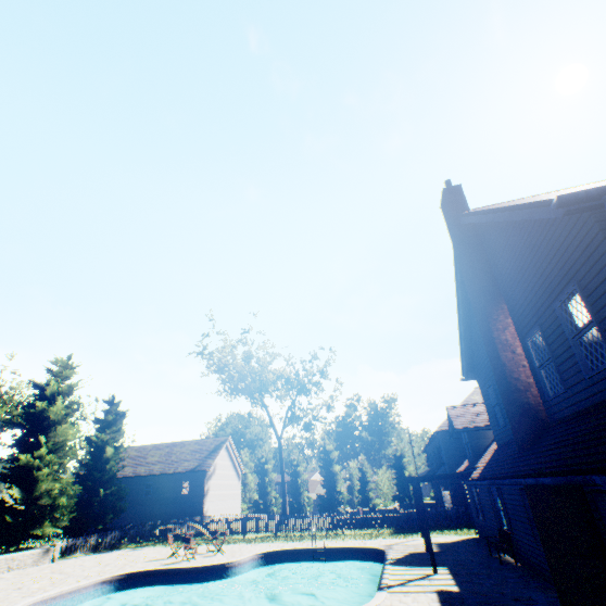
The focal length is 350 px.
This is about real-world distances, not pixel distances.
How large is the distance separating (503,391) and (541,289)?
3267 millimetres

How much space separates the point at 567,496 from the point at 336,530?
2422 cm

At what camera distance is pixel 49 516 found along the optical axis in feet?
75.8

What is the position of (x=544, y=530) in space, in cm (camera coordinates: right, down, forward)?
(584, 553, 824)

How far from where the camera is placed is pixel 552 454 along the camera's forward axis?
21.2 ft

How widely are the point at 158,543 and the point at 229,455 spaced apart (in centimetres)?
2070

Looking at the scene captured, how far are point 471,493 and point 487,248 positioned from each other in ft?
51.0

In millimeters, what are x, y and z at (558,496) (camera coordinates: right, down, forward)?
(5525, 4218, 7405)

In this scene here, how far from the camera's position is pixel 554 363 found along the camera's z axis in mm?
7732

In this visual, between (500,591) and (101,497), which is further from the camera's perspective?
(101,497)

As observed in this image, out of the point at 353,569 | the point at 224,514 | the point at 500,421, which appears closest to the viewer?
the point at 500,421

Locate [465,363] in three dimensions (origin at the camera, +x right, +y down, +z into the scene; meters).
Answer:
(6.71, 2.55, 14.40)

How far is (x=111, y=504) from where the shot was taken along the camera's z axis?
2986 cm

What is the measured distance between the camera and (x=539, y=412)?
28.4 feet

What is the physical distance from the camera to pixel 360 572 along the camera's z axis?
18.1m

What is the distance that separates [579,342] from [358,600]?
18.5 m

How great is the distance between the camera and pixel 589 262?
6.08 meters

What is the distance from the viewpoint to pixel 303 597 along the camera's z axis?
60.0 ft

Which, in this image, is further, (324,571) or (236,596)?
(324,571)

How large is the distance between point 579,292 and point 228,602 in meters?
19.4

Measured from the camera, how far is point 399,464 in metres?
52.0

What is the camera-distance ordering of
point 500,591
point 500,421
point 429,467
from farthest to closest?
point 429,467
point 500,421
point 500,591

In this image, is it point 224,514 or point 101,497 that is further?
point 224,514
